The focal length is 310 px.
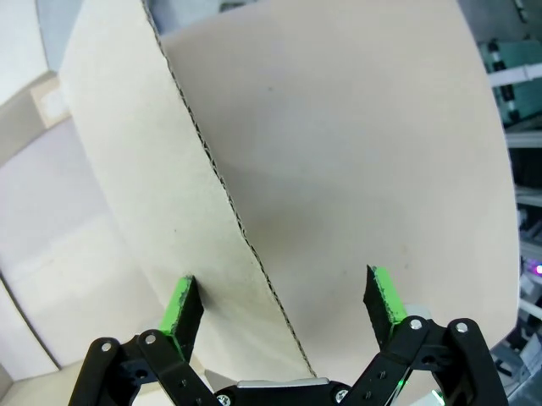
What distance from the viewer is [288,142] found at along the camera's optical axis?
0.30 m

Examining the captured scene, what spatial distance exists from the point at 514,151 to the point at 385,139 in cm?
144.4

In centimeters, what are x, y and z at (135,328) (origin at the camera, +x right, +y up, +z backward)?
(-15.0, -13.2, -30.1)

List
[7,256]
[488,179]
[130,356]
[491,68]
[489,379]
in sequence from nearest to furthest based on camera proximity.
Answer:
1. [489,379]
2. [130,356]
3. [7,256]
4. [488,179]
5. [491,68]

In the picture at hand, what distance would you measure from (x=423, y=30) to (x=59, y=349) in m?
0.60

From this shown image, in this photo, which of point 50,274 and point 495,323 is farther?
point 495,323

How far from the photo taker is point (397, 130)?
0.31 meters

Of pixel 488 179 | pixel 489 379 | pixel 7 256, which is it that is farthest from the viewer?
pixel 488 179

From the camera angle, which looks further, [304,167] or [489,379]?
[304,167]

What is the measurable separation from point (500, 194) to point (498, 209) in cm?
2.1

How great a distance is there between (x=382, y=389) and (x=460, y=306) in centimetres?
39.4

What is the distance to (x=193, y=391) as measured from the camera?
74 mm

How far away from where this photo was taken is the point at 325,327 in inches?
13.35

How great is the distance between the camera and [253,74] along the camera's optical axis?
0.933 feet

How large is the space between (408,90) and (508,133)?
1.36 m

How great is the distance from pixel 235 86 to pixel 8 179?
276mm

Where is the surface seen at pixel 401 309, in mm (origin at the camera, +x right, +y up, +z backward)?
(49, -38, -105)

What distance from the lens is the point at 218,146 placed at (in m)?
0.29

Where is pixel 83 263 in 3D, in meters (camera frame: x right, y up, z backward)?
(-0.200, -0.058, -0.282)

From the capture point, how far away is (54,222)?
0.27 m

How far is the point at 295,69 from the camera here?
28.9cm

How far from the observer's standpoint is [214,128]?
28.8cm

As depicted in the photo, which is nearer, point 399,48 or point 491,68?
point 399,48
